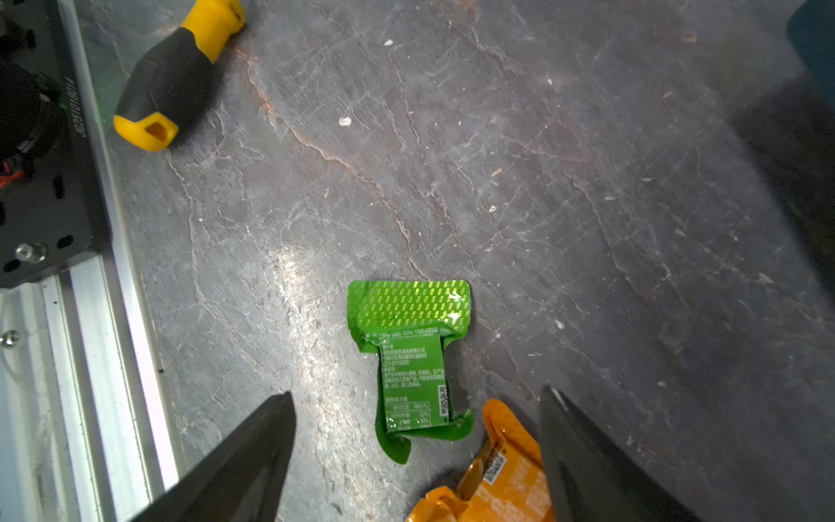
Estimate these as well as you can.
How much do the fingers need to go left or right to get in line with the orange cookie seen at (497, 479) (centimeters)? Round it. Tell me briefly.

4 cm to the right, more or less.

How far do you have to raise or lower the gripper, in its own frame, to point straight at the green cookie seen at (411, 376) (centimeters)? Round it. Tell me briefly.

Shift 3 cm down.

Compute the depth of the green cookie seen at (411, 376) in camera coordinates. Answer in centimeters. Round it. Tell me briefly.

Somewhere near 14 cm.

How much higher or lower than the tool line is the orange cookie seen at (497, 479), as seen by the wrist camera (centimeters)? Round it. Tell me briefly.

Roughly 6 cm down.

